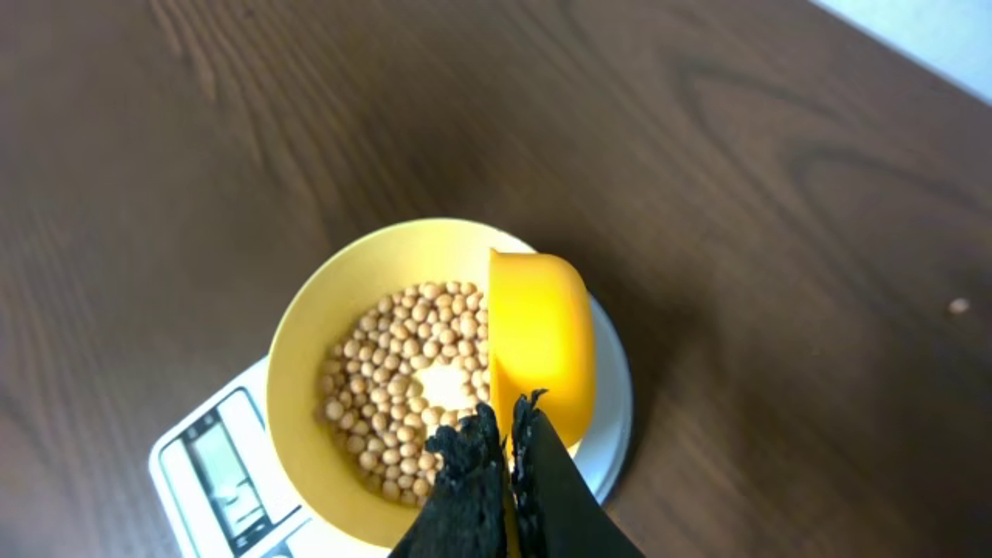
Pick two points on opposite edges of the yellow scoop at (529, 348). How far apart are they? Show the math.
Real size ≈ 2.8 cm
Edge pixels: (490, 348), (594, 348)
Size in the image = 594 - 490 = 104 px
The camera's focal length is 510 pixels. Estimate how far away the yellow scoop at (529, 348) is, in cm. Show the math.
Depth = focal length * real size / size in the image = 510 * 2.8 / 104 = 13.7 cm
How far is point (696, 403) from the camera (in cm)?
24.4
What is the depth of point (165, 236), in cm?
31.3
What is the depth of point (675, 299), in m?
0.265
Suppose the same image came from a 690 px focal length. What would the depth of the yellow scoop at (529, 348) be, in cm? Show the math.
Depth = focal length * real size / size in the image = 690 * 2.8 / 104 = 18.6 cm
